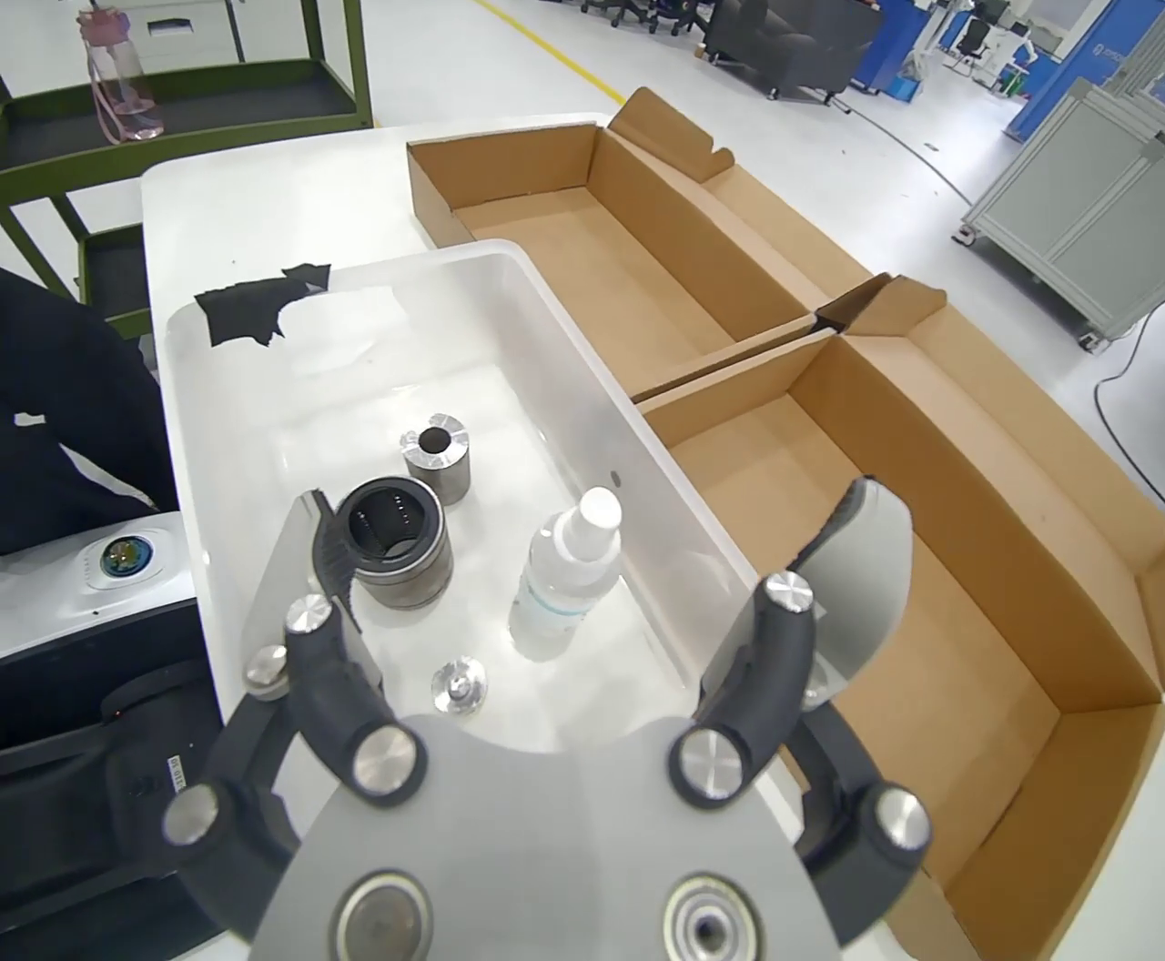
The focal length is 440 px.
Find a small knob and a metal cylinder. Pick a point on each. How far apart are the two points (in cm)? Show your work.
Small knob: pixel (459, 685), depth ≈ 22.6 cm
Metal cylinder: pixel (437, 460), depth ≈ 24.3 cm
Gap across the image ≈ 12.0 cm
Depth gap = 24.3 - 22.6 = 1.7 cm
Total distance = sqrt(gap across the image^2 + depth gap^2) = sqrt(12.0^2 + 1.7^2) = 12.1 cm
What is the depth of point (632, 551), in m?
0.264
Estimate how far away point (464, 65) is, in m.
2.131
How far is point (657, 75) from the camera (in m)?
2.542
